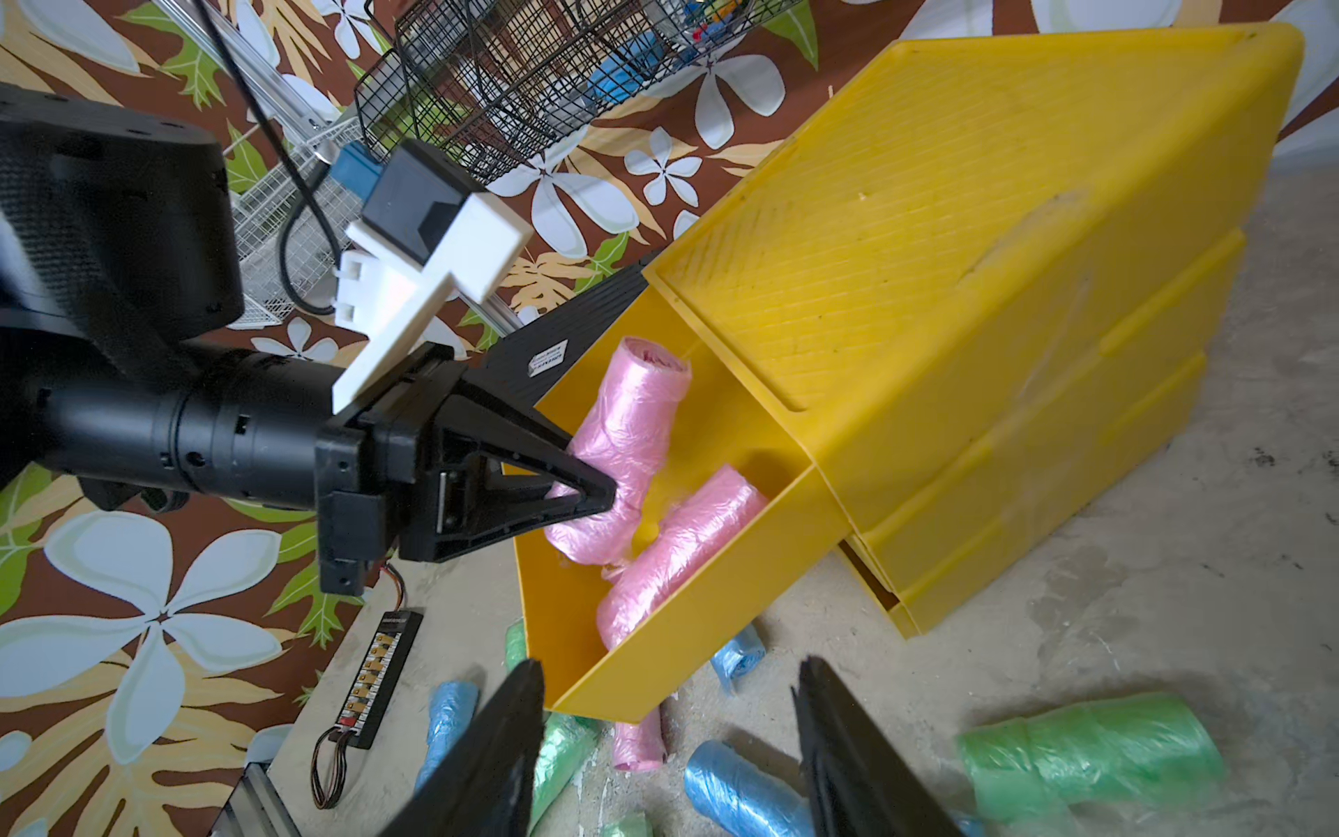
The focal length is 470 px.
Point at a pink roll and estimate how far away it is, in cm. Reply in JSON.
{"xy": [621, 440], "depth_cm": 21.1}
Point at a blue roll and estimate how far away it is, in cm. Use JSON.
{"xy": [453, 702], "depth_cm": 46.0}
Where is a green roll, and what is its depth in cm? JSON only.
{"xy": [1132, 748], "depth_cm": 21.4}
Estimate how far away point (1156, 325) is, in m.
0.206
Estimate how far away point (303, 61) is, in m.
0.620
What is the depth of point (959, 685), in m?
0.286
